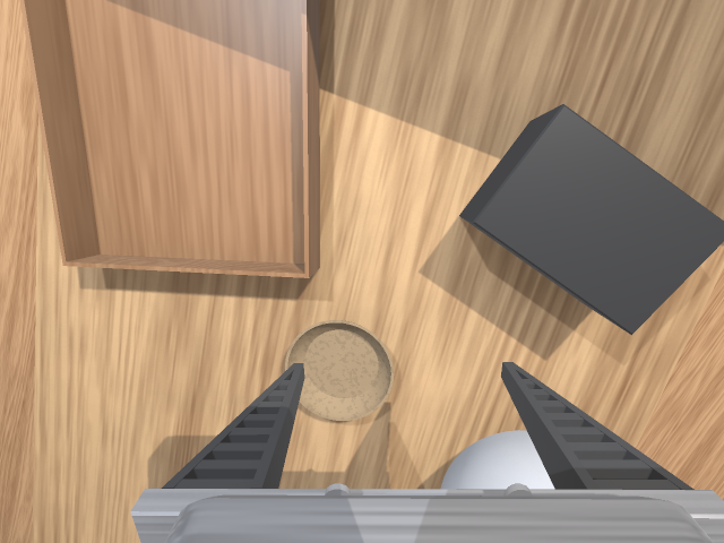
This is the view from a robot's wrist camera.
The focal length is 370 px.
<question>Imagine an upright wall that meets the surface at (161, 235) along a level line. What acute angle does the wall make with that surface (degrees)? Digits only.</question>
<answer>90</answer>
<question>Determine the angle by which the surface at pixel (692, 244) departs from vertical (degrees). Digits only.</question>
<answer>90</answer>
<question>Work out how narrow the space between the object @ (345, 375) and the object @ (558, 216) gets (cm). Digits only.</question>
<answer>8</answer>
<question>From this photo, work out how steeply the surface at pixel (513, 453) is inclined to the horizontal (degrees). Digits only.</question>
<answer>80</answer>
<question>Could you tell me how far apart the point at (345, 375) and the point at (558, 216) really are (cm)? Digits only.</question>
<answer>14</answer>
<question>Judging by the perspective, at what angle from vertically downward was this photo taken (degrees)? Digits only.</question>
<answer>14</answer>
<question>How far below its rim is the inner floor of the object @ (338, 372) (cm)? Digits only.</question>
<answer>1</answer>
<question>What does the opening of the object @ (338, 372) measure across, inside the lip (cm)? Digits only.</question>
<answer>6</answer>
